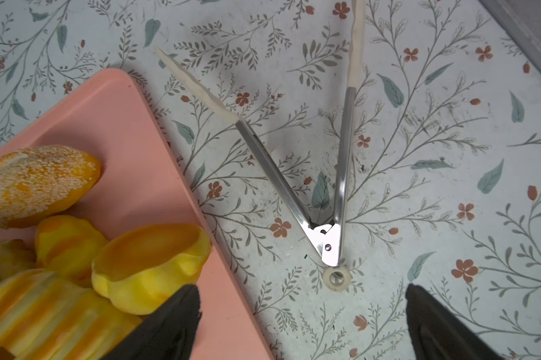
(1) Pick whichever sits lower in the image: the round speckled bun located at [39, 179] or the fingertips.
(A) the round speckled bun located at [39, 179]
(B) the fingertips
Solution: (B)
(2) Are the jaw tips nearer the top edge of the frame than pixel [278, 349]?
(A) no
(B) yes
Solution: (B)
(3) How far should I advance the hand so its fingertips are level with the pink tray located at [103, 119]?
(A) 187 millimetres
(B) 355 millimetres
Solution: (A)
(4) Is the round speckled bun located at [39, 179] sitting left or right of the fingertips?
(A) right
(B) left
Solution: (B)
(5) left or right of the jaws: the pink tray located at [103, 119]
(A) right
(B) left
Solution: (B)
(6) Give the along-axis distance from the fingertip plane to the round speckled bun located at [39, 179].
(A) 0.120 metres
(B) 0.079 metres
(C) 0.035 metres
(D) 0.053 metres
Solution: (A)
